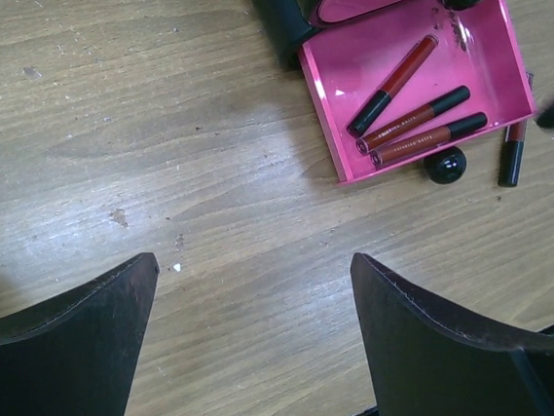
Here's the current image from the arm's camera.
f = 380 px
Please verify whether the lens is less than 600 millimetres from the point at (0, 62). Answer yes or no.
Yes
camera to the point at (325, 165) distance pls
297 millimetres
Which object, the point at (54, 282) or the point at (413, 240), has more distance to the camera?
The point at (413, 240)
